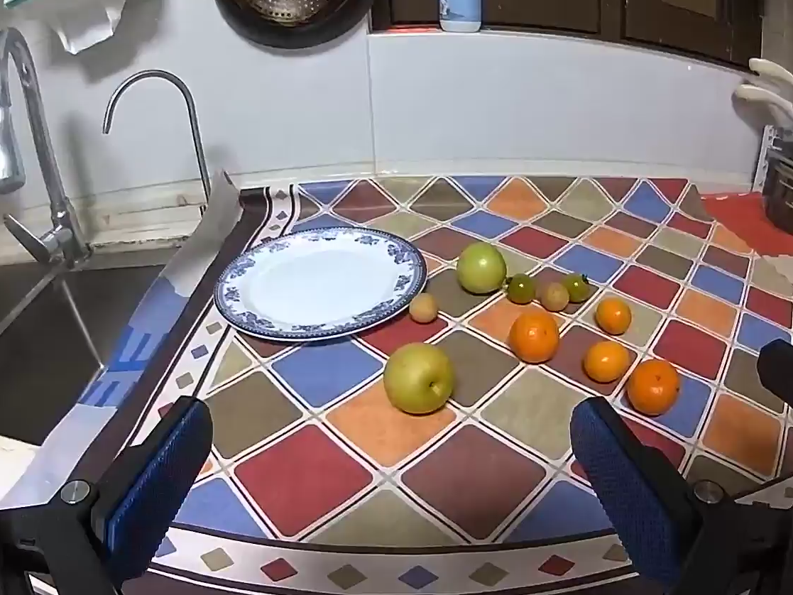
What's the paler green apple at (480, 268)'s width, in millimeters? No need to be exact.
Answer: 49
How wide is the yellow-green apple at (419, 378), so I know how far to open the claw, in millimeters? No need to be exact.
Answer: 49
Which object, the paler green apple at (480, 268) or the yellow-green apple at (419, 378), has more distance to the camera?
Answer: paler green apple
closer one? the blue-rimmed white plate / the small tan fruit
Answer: small tan fruit
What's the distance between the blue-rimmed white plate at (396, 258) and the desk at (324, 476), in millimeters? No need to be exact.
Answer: 268
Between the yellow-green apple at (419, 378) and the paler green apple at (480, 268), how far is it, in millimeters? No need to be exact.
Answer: 159
